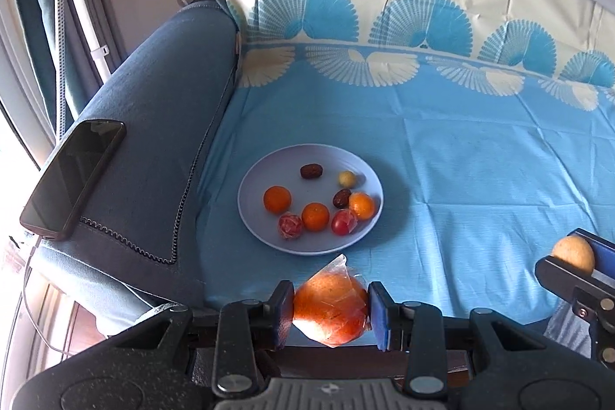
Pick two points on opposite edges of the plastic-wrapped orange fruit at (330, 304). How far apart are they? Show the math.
Real size ≈ 3.3 cm
Endpoints: (310, 278), (356, 338)
Apparent size = √((356 − 310)² + (338 − 278)²) = 76 px
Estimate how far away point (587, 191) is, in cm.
48.5
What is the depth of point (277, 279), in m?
0.383
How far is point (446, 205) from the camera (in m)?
0.462
